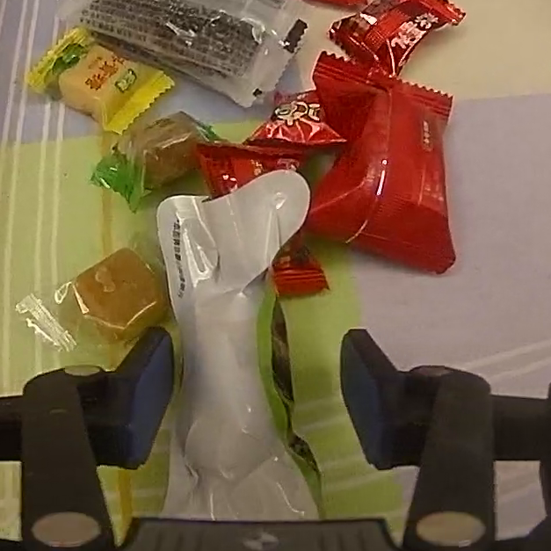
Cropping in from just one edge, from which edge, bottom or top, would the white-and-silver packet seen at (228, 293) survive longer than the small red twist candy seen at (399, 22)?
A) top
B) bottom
A)

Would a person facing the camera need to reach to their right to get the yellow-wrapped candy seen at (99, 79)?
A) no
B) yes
B)

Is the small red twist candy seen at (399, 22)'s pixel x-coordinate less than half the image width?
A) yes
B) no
B)

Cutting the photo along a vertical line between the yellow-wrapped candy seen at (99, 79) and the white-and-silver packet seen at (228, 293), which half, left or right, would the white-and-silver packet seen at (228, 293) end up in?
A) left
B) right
B)

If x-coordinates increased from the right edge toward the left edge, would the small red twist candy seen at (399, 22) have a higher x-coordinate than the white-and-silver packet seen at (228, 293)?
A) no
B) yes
A)

